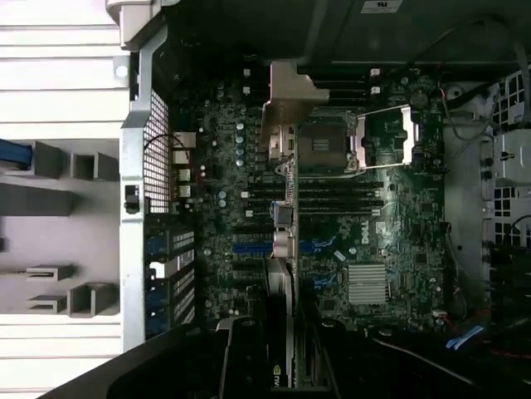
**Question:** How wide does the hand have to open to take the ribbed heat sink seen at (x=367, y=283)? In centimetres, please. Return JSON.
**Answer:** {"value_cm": 4.3}

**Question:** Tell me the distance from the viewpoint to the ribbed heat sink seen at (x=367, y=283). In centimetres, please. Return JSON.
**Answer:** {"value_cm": 36.4}

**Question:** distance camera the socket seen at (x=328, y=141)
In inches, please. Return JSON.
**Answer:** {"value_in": 14.6}

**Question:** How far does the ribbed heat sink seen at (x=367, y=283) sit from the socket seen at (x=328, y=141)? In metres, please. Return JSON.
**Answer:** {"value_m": 0.164}

